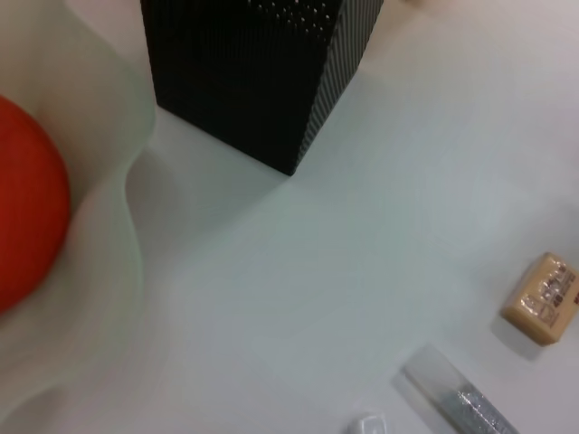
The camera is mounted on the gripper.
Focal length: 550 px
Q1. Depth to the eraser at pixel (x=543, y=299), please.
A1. 22.2 centimeters

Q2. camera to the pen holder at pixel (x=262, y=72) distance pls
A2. 19.4 centimeters

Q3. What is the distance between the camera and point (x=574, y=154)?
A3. 26.5 centimeters

